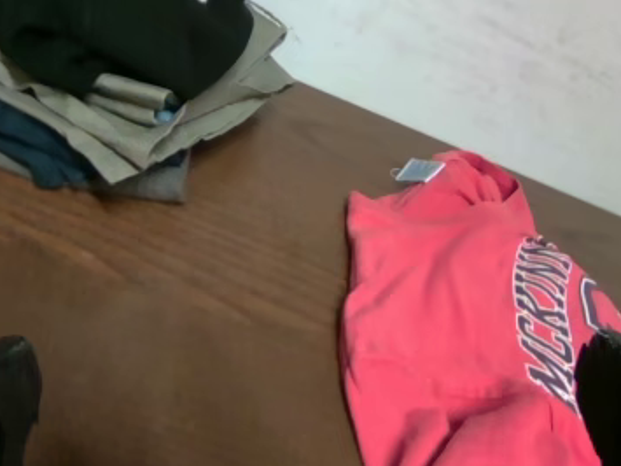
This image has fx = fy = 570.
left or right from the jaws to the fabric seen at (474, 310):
right
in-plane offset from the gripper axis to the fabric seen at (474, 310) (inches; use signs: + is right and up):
[4.5, -7.5]
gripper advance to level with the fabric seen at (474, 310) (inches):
9.3
